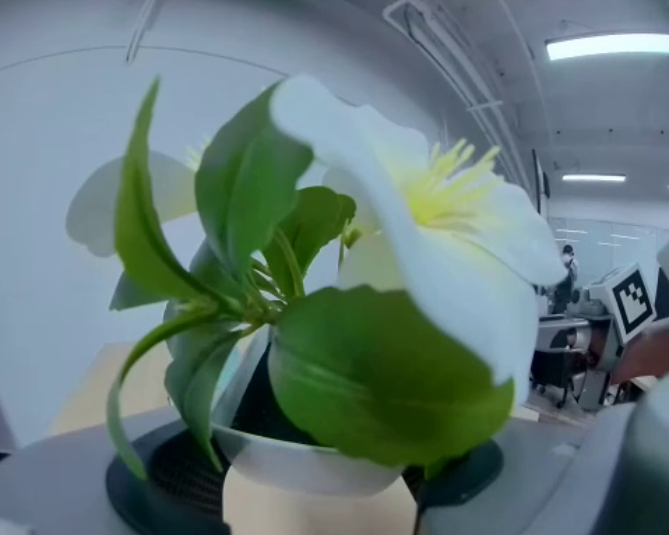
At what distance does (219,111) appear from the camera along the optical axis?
2.562 ft

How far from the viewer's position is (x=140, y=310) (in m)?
0.615

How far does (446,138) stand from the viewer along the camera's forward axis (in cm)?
209.8

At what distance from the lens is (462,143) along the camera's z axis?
89.13 inches

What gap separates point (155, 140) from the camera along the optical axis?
2.063 feet

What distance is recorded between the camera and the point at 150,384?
0.355 m
